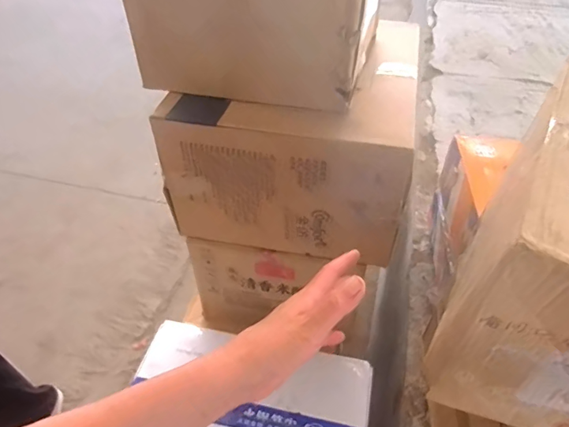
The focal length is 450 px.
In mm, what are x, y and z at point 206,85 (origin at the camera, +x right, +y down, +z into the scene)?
(-105, -172, 608)

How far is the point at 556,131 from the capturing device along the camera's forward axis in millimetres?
335

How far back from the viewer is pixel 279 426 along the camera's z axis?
666 mm

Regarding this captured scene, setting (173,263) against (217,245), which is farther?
(173,263)

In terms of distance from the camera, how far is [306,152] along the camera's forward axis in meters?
0.564

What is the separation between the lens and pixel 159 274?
68.44 inches

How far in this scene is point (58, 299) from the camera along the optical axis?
5.472 ft

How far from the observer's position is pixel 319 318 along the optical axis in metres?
0.346

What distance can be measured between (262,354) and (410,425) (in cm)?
42.0

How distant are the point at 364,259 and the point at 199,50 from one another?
369mm

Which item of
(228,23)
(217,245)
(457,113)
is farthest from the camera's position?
(457,113)

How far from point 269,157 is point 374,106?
0.155 meters

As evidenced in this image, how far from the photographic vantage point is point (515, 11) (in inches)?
78.51

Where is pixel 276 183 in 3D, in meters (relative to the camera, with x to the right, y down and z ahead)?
(-0.011, -0.041, 0.611)

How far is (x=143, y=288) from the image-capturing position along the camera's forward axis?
1700mm

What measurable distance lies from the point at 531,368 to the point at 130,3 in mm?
581

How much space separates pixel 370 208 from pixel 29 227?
179.0 cm

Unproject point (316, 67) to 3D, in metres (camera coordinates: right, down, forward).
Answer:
(0.039, -0.180, 0.556)

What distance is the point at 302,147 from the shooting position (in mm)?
560

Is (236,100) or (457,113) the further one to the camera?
(457,113)

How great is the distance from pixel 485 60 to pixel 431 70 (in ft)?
0.681

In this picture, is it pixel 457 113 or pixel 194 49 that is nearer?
pixel 194 49

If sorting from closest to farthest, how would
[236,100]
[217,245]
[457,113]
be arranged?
[236,100]
[217,245]
[457,113]
